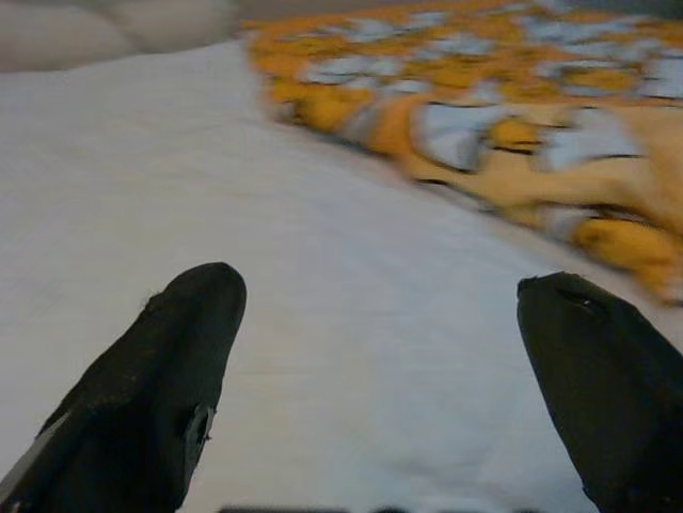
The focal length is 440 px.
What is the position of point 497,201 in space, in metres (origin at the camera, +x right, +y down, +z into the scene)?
(0.147, -0.056, 0.422)

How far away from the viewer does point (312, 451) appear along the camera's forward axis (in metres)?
0.27

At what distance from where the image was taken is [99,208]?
49.5 centimetres

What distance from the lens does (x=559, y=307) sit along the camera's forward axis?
3.28 inches

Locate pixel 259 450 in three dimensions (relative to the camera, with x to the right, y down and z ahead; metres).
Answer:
(-0.054, 0.120, 0.276)

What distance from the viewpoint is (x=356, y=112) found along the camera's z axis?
0.54 meters

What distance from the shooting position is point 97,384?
6.2 centimetres

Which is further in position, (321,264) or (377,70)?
(377,70)

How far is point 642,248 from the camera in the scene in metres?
0.34

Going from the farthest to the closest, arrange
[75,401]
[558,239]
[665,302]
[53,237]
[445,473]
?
[53,237] → [558,239] → [665,302] → [445,473] → [75,401]

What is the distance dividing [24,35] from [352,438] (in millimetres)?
1137

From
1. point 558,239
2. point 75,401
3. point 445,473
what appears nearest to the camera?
point 75,401

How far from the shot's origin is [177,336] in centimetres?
6.9

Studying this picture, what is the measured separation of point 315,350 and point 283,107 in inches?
17.26

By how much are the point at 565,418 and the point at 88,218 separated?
521 mm

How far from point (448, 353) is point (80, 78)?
3.111 feet

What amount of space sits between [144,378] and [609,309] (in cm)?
7.6

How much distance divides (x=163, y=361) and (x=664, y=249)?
37.8cm

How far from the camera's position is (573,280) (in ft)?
0.28

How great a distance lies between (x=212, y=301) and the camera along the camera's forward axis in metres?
0.08

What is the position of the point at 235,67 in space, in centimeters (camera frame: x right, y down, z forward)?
(-22.1, -38.5, 87.5)

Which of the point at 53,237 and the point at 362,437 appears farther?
the point at 53,237

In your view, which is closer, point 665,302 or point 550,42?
point 665,302
